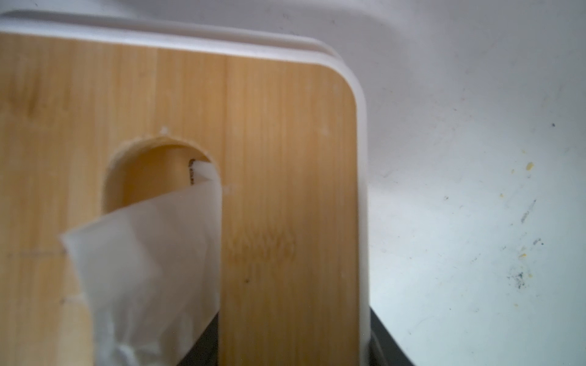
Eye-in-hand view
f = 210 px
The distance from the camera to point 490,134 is 0.158 m.
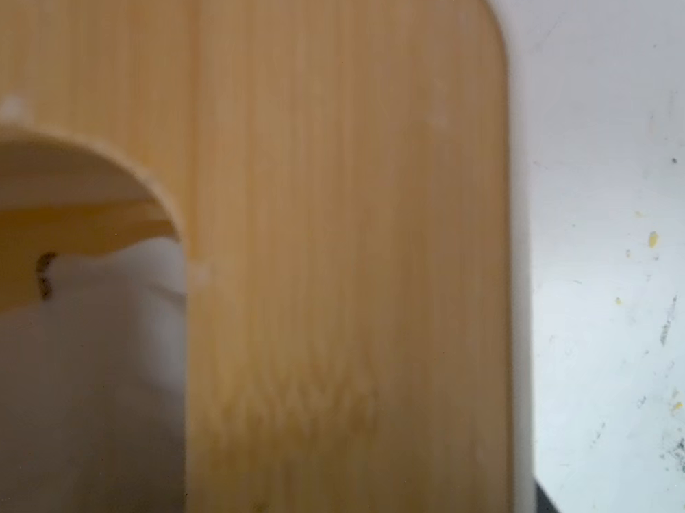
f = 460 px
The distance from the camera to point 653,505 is 0.225 m.
